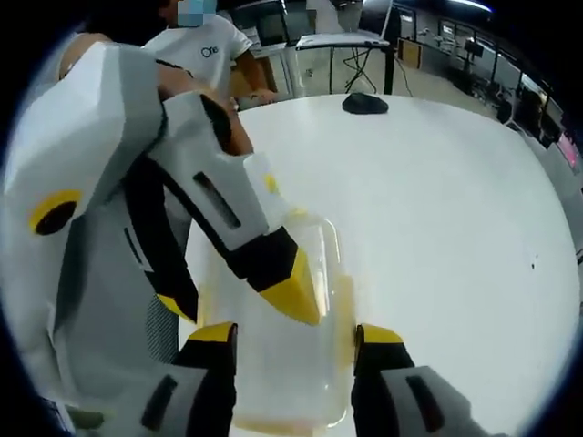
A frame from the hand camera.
The z-distance from the camera to point (372, 156) is 27.0 cm.
From the viewpoint of this photo, the container located at (273, 373) is 16.2 cm away.
distance from the container located at (273, 373) to the table located at (455, 228) is roughly 29.0 cm
Looking at point (155, 326) and point (329, 347), what sits nearer the lens is point (329, 347).
Comparing point (448, 150) and the table located at (455, 228), the smaller distance from the camera belongs to the table located at (455, 228).
Along the camera's viewing axis, point (304, 355) is 16.8 cm out.
